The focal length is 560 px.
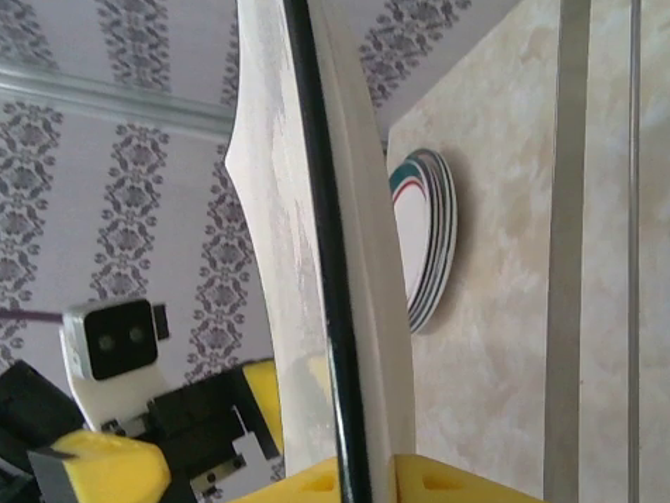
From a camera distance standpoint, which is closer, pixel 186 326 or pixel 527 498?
pixel 527 498

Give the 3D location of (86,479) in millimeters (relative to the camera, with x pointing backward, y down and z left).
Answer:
(-228, 93, 101)

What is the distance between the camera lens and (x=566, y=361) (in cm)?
19.5

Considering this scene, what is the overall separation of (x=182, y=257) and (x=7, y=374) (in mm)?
440

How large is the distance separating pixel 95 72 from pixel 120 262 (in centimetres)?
24.5

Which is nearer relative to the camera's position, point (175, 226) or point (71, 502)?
point (71, 502)

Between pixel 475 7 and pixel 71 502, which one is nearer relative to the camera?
pixel 71 502

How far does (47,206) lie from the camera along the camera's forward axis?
0.742m

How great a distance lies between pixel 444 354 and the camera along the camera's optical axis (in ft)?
1.743

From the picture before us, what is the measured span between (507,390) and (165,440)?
9.86 inches

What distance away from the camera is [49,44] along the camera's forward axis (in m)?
0.674

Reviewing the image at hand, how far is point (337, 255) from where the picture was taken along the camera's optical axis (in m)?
0.069

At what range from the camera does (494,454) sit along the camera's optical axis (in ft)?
1.379

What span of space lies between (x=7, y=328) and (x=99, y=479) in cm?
57.5

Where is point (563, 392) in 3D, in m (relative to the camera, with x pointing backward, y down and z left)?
(-0.193, 0.051, -0.083)

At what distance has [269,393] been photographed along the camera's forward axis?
33.3 centimetres

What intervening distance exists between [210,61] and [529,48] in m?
0.379

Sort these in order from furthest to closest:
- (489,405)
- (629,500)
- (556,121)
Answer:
(489,405) → (629,500) → (556,121)

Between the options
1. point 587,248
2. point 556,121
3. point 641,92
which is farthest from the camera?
point 587,248

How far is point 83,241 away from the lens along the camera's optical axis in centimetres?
74.8

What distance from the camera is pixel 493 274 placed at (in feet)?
1.520

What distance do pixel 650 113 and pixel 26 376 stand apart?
1.342 feet

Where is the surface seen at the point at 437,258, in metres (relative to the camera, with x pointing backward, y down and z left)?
(-0.503, 0.007, -0.094)
